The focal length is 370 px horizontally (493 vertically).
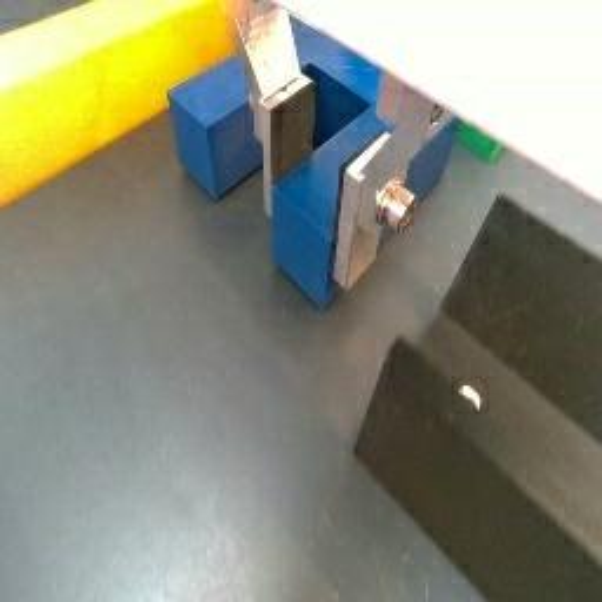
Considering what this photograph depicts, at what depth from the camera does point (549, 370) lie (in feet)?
0.428

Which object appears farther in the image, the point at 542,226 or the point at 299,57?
the point at 299,57

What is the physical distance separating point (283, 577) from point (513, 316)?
0.105 m

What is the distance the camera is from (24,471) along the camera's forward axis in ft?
0.391

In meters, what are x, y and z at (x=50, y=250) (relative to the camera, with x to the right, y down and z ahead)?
(-0.109, -0.018, 0.163)

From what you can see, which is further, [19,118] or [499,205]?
[19,118]

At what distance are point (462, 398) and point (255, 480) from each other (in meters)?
0.069

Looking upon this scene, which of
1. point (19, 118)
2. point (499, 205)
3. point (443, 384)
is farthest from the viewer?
point (19, 118)

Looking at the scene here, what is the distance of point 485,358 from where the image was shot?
13.8cm

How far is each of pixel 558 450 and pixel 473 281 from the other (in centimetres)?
5.1

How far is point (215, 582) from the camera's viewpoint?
0.351 ft

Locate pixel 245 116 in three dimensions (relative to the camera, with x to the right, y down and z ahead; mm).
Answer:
(-25, -72, 188)

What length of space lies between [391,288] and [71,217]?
15.1cm

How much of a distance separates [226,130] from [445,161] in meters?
0.115

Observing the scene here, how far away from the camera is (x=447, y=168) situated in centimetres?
20.2

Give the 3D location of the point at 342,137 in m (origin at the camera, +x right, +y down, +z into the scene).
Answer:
(0.022, -0.058, 0.171)

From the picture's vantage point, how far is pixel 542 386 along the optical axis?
132 mm

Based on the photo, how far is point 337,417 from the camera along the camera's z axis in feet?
0.434

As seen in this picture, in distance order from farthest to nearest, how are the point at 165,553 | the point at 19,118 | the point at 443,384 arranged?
the point at 19,118, the point at 165,553, the point at 443,384

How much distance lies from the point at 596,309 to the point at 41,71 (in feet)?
0.768

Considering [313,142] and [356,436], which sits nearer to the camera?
[356,436]

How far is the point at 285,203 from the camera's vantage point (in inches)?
5.97

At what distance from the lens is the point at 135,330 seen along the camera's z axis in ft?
0.478
